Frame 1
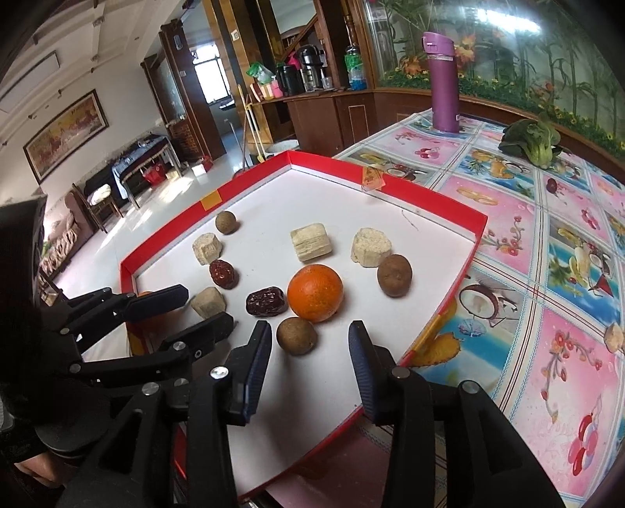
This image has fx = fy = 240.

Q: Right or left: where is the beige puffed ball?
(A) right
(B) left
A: B
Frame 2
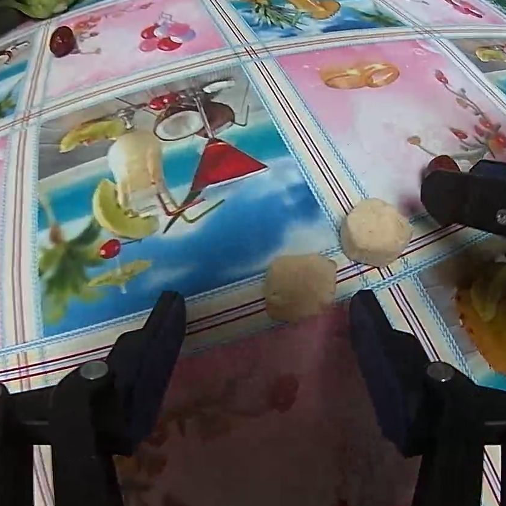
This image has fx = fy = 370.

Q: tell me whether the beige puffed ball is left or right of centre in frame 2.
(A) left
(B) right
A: B
